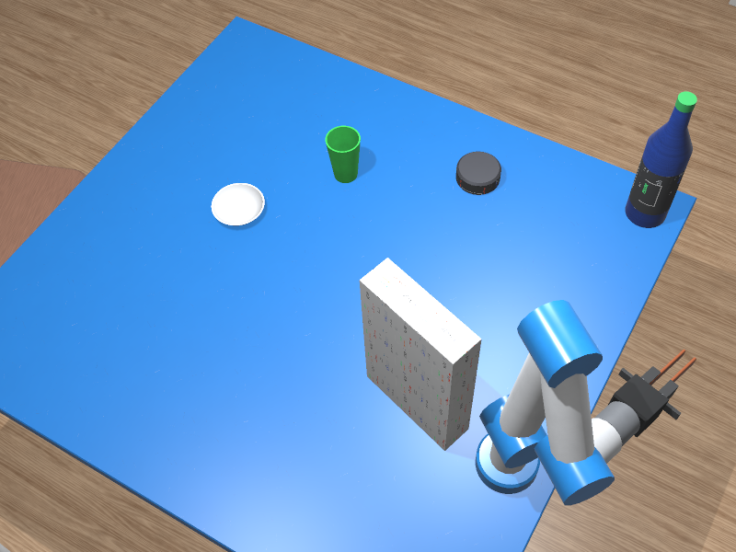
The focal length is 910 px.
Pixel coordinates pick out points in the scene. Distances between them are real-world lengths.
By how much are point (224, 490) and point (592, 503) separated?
1.015 metres

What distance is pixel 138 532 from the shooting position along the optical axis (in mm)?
2110

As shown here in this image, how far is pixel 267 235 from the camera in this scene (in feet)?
5.611

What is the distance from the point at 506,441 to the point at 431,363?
15.9 cm

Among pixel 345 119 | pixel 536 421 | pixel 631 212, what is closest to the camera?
pixel 536 421

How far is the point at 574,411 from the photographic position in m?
1.152

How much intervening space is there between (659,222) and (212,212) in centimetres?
82.8

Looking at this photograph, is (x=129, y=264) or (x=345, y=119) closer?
(x=129, y=264)

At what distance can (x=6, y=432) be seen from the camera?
7.403 feet

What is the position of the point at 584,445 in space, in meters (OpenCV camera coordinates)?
(0.279, 0.219, 1.178)

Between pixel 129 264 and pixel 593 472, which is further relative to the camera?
pixel 129 264

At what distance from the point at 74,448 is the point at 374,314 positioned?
22.26 inches

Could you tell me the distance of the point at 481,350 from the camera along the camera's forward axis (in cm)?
156.3

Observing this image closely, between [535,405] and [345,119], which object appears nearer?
[535,405]

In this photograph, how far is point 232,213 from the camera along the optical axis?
5.692 feet

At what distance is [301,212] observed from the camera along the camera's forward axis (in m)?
1.735

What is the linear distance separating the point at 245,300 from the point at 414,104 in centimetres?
56.1

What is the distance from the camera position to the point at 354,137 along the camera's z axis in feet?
5.647

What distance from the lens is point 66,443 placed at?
1.497 m

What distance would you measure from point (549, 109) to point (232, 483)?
1.738 m

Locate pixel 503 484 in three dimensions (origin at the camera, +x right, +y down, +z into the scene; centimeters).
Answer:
(20.8, 31.9, 139.8)

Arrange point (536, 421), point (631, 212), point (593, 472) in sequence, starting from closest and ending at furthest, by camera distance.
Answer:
point (593, 472) → point (536, 421) → point (631, 212)

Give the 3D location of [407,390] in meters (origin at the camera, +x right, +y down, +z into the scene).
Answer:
(0.061, 0.179, 1.425)
